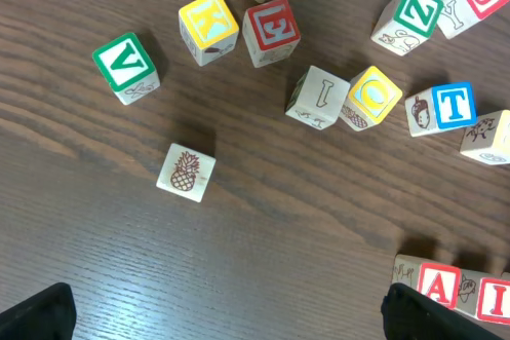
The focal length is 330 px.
### Is the pineapple cube seen at 188,165 narrow enough to fit in a gripper that opens to 2.6 inches? Return a boolean.
true

### Is the block seen at 122,60 less than 2 inches in width? Return a boolean.
true

### Does the block seen at 122,60 have to shift right or left so it's in the horizontal middle of the photo?
right

### Should the block seen at 122,60 go down or up in the frame in order to reach the pineapple cube seen at 188,165?
down

